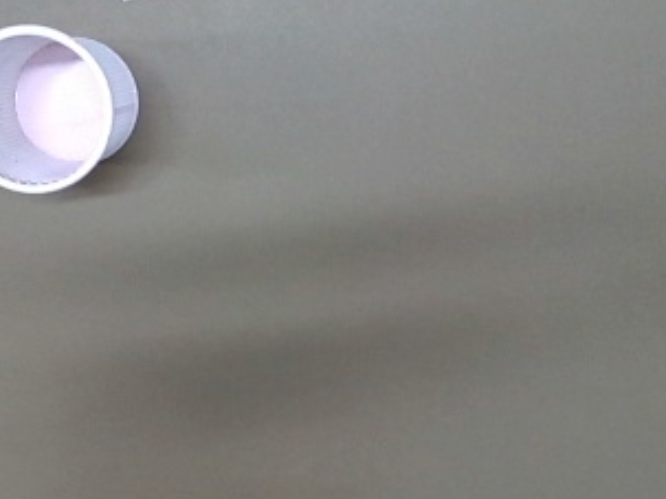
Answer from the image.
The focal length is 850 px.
Along the camera's viewing axis, point 227,220 is 56 centimeters out.
Along the camera's viewing axis, point 143,157 is 55 centimeters out.
Along the camera's viewing axis, point 623,264 is 58 centimeters out.
Along the camera's viewing axis, point 7,51 is 48 centimeters out.
Along the camera's viewing axis, point 572,458 is 61 centimeters out.
Along the camera's viewing axis, point 234,306 is 57 centimeters out.
Looking through the camera, point 47,300 is about 57 centimeters away.
Point 47,300 and point 7,51 are 17 centimeters apart.
